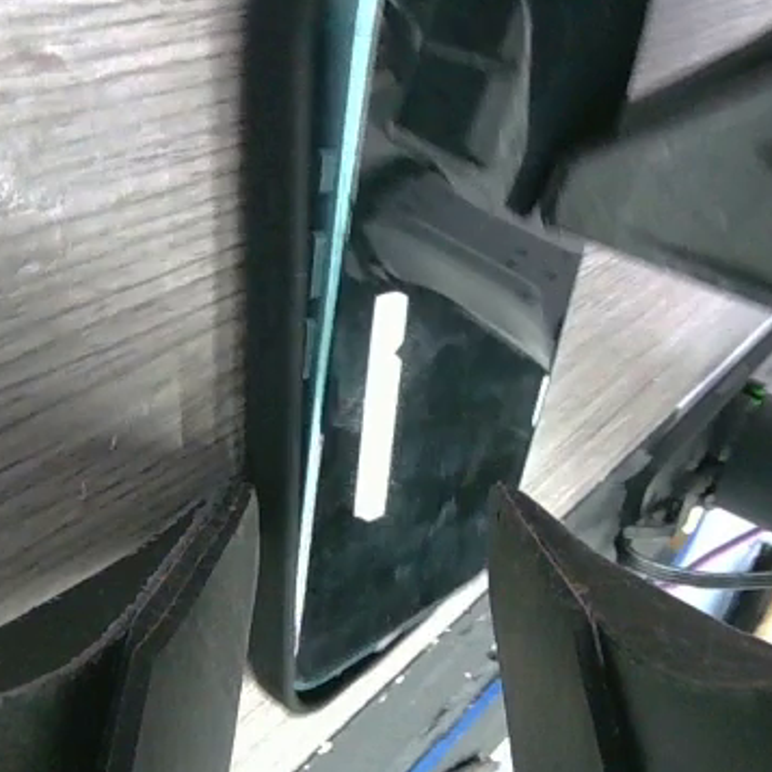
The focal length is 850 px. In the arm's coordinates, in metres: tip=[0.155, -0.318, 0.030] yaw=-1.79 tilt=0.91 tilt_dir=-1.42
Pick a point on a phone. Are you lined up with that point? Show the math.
Phone: at (474, 42)
Going straight down, the gripper lands at: (340, 491)
Gap right in the image ~ 0.028 m
Gap up in the image ~ 0.073 m
Image right, in the arm's axes = (cos(yaw), sin(yaw)) = (cos(-1.79), sin(-1.79)) = (-0.217, -0.976)
Image up, in the arm's axes = (-sin(yaw), cos(yaw)) = (0.976, -0.217)
Move = gap right * image right + gap up * image up = 0.028 * (-0.217, -0.976) + 0.073 * (0.976, -0.217) = (0.065, -0.043) m
Target = tip + move = (0.155, -0.318) + (0.065, -0.043) = (0.220, -0.361) m
Distance to move = sqrt(0.065**2 + (-0.043)**2) = 0.078 m
Lined up (within 0.02 m)? 0.078 >= 0.02, so no
